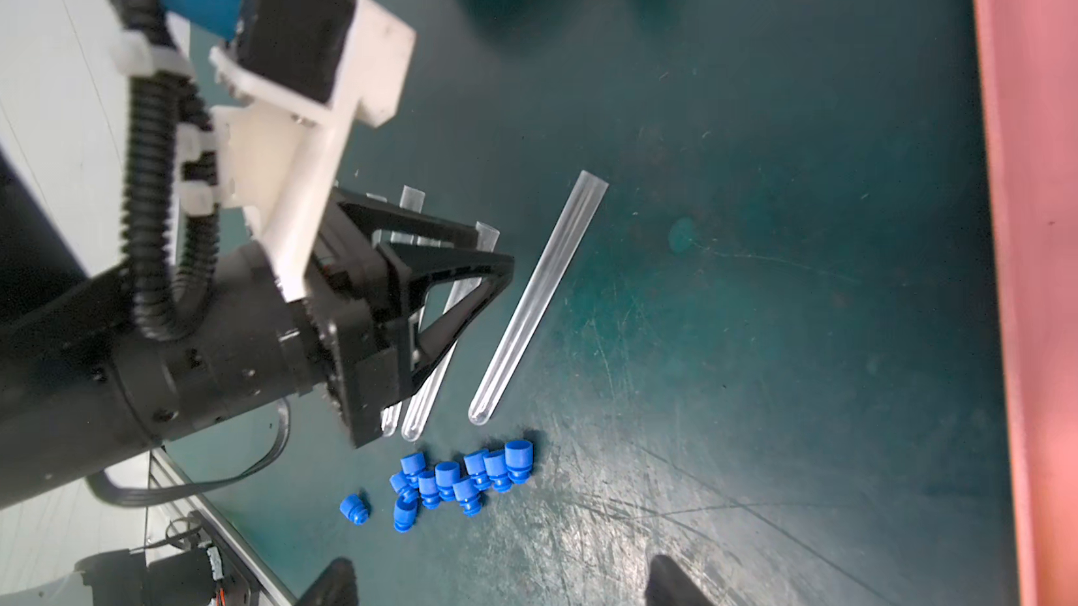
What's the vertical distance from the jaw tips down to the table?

Approx. 142 millimeters.

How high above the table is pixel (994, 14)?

Approx. 15 millimeters.

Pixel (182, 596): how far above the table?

Approx. 44 millimeters.

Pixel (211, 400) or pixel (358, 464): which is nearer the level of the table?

Pixel (358, 464).

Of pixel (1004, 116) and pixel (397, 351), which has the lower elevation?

Pixel (1004, 116).

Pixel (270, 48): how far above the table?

Approx. 168 millimeters.

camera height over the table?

Approx. 219 millimeters.

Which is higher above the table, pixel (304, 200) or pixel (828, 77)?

Pixel (304, 200).

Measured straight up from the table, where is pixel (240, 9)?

Approx. 174 millimeters.

